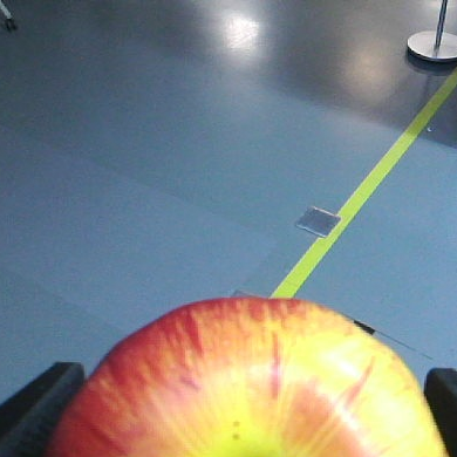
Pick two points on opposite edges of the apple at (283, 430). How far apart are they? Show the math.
Physical span ≈ 6.2 cm
Edge pixels: (56, 430), (436, 430)
Span in the image = 436 - 56 = 380 px
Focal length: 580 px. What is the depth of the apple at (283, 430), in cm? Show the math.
Depth = focal length * physical span / span in the image = 580 * 6.2 / 380 = 9.5 cm
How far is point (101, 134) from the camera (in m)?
2.272
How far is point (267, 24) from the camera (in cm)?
297.2
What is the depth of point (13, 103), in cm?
243.4
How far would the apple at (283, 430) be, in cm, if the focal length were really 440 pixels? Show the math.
Depth = focal length * physical span / span in the image = 440 * 6.2 / 380 = 7.2 cm
